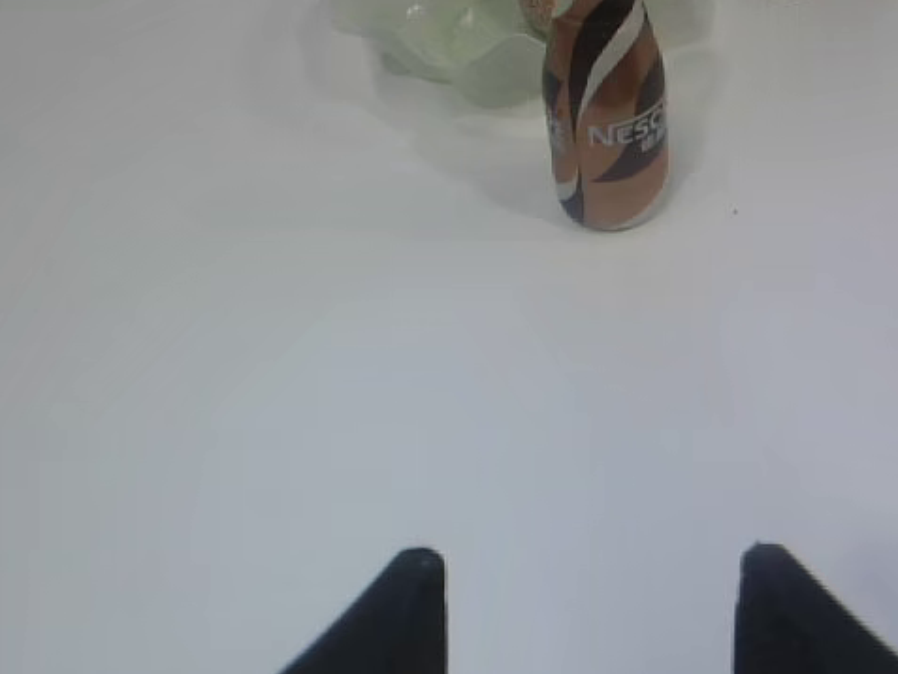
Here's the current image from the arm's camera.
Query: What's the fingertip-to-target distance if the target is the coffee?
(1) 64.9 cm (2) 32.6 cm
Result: 2
